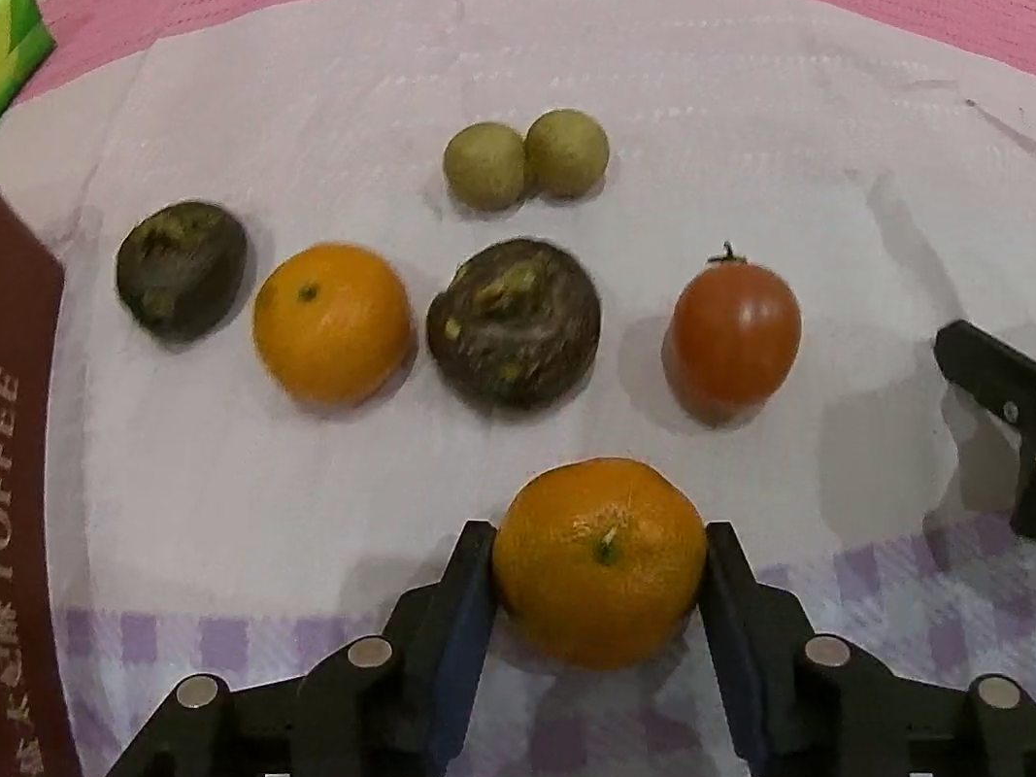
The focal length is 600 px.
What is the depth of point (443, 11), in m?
0.203
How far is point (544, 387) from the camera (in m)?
0.129
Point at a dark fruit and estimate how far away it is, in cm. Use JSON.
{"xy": [514, 327], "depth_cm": 12.7}
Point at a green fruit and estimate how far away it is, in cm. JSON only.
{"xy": [486, 161], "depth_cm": 14.9}
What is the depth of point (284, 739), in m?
0.061
